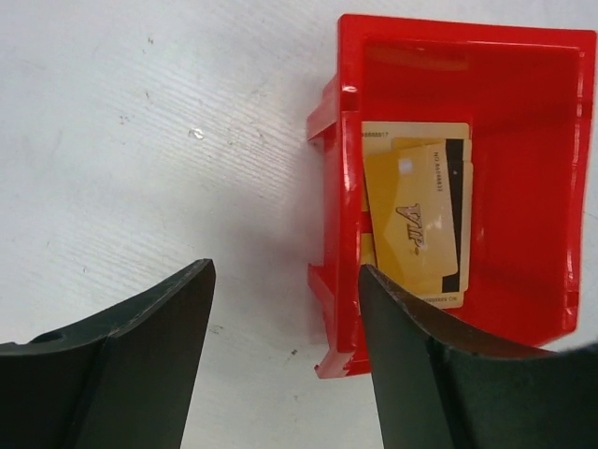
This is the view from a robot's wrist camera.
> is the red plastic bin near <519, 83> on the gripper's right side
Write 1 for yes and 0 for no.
1
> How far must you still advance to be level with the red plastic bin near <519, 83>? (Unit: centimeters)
9.4
